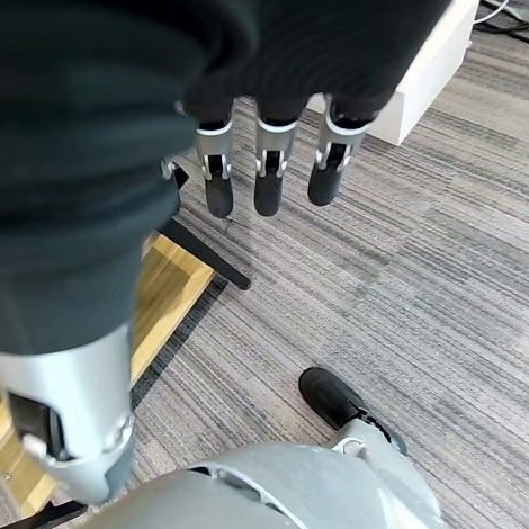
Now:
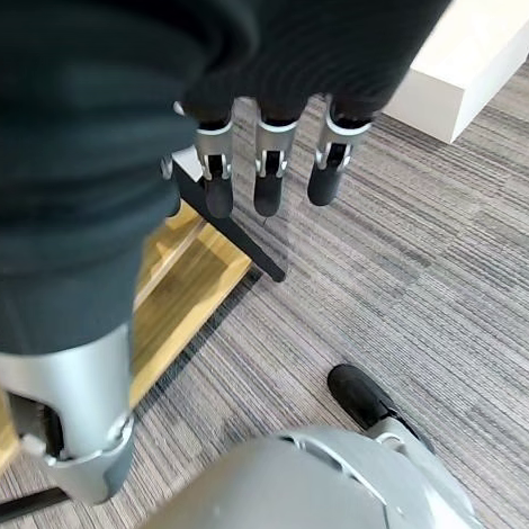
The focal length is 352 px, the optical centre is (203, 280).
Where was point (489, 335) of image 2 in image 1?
[448, 328]
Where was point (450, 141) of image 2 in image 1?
[398, 143]
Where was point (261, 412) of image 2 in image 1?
[235, 423]
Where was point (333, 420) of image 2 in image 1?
[306, 424]
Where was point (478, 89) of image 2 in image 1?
[418, 92]
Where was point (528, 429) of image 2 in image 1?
[493, 417]
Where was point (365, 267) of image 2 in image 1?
[327, 269]
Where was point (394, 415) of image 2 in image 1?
[364, 415]
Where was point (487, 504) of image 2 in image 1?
[461, 496]
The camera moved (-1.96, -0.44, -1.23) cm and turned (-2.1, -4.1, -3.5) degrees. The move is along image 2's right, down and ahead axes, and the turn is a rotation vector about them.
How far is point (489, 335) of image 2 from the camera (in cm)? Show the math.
In image 1: (448, 328)
Lens distortion: small
Corrected for the turn = (448, 328) rotated by (2.1, 4.1, 3.5) degrees = (483, 334)
Shift in x = 483 - 489 = -6 px, too small to triangulate
Estimated depth ≈ 53.4 cm
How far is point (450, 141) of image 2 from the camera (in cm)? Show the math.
In image 1: (398, 143)
Lens distortion: small
Corrected for the turn = (398, 143) rotated by (2.1, 4.1, 3.5) degrees = (445, 135)
Shift in y = 135 - 141 = -6 px, too small to triangulate
Estimated depth ≈ 61.8 cm
